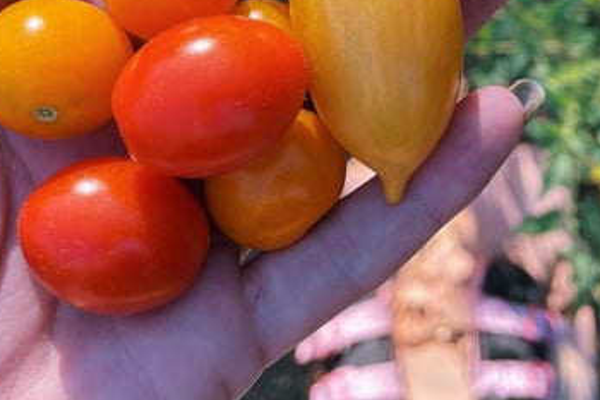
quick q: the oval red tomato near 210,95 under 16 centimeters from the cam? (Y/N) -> N
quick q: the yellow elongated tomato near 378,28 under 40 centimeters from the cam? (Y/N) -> Y
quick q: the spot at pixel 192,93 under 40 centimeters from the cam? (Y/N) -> Y
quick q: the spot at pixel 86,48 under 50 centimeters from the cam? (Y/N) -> Y
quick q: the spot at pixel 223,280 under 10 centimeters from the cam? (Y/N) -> N
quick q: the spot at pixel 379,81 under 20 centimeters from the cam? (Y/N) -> N
